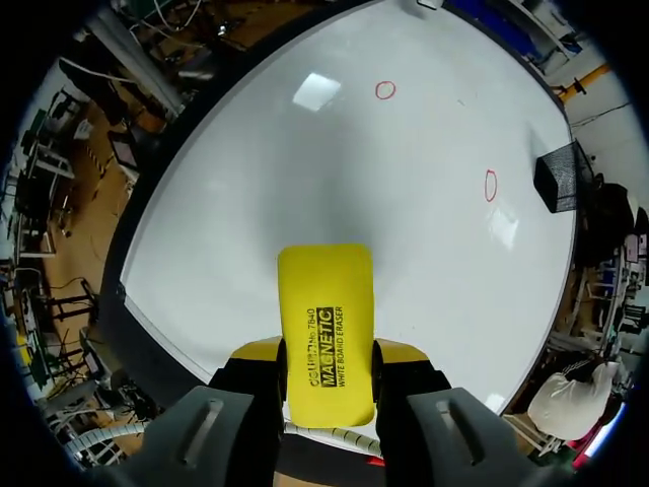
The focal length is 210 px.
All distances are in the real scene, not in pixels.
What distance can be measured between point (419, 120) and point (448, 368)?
0.910 ft

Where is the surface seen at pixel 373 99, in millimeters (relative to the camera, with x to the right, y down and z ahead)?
(48, -161, 188)

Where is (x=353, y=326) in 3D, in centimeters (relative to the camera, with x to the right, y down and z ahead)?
(1.1, 3.5, 9.1)

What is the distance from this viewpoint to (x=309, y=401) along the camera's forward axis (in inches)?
3.32

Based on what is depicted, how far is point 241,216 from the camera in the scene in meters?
0.179

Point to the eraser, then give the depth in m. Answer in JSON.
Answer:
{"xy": [326, 324], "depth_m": 0.091}

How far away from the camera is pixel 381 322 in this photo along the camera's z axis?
18.2cm

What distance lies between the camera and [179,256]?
0.176 metres

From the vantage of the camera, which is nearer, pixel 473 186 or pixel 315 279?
pixel 315 279

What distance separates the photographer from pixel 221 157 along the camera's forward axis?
180mm

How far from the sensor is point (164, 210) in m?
0.176

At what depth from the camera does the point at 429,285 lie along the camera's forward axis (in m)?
0.185

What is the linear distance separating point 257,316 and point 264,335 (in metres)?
0.019

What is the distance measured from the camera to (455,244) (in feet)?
0.614

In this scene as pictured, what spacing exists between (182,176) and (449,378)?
372 mm

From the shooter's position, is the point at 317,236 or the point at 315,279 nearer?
the point at 315,279
